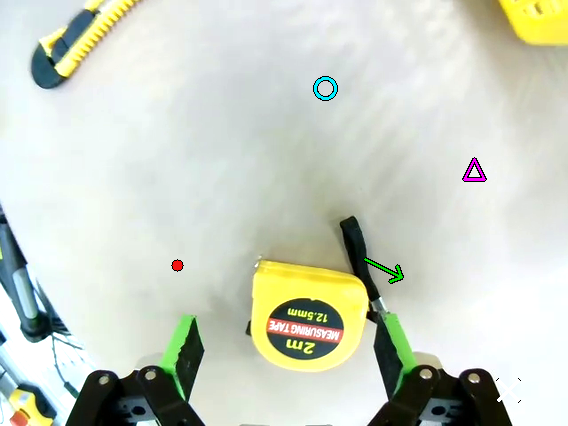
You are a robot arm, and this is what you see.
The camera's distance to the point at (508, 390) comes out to 17.7 cm.
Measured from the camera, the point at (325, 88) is 14.1 cm away.
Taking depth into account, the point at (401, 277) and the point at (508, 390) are 14.9 cm apart.
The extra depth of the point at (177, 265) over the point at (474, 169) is 2.5 cm.
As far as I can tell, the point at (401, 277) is 16.3 cm from the camera.
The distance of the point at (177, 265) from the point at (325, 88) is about 11.7 cm.
